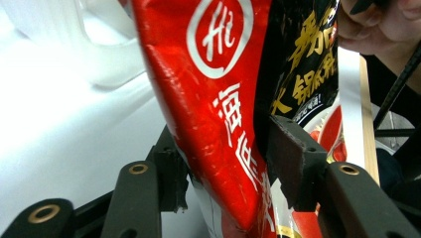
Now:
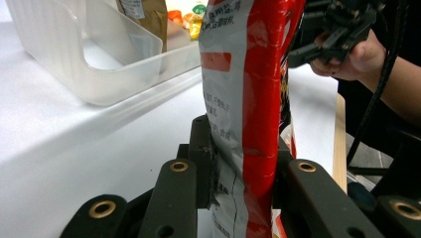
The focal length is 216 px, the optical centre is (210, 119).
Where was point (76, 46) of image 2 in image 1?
[75, 18]
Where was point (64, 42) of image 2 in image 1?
[59, 14]
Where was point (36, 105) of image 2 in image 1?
[39, 91]
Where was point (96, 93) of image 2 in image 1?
[104, 73]
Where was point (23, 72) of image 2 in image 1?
[19, 54]
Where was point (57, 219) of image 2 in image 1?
hidden
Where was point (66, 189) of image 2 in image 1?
[87, 183]
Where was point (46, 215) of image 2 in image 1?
hidden
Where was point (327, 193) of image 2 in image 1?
on the gripper
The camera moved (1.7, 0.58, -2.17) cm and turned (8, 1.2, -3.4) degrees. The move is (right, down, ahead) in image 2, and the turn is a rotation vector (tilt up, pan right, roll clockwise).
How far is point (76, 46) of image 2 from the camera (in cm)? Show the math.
Match in image 1: (75, 18)
Lens distortion: small
With the camera's turn undone = (75, 18) rotated by (-8, -1.2, 3.4) degrees = (81, 44)
Shift in x = 81 - 76 = 5 px, too small to triangulate
Depth by eye ≈ 16.8 cm
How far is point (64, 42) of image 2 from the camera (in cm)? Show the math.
Match in image 1: (59, 14)
Lens distortion: small
With the camera's turn undone = (59, 14) rotated by (-8, -1.2, 3.4) degrees = (67, 40)
Shift in x = 67 - 64 = 3 px, too small to triangulate
Depth by eye ≈ 17.6 cm
